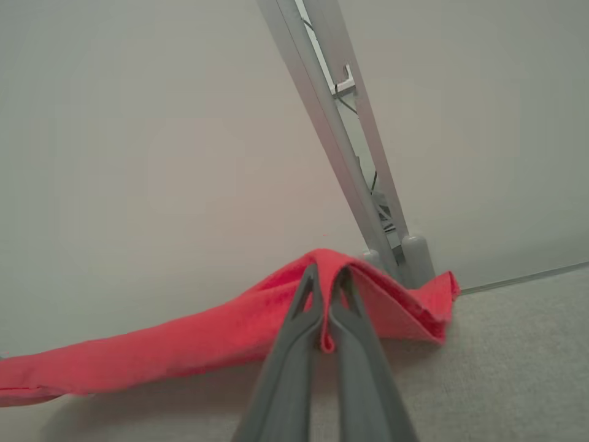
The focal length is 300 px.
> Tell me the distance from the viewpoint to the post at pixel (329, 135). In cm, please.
38.3cm
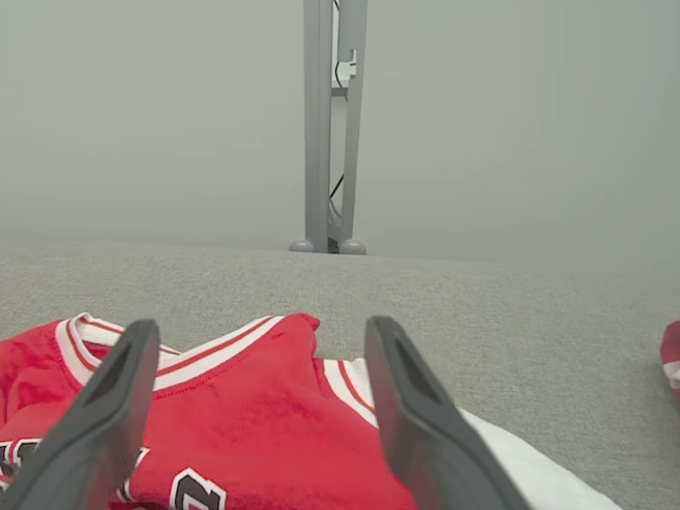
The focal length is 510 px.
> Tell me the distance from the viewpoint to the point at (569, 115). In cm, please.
67.2cm
